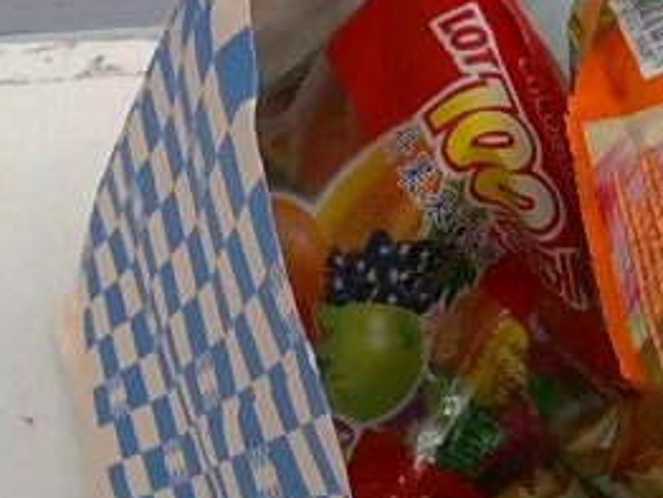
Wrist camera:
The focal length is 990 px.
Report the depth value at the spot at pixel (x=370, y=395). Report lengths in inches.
10 inches

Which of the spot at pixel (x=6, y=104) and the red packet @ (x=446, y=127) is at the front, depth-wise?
the red packet @ (x=446, y=127)

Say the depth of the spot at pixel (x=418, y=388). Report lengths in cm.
25 centimetres

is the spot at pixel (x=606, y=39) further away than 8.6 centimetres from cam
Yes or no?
yes

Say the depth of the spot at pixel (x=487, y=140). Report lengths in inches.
9 inches

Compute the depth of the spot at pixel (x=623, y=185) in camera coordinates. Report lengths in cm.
19 centimetres

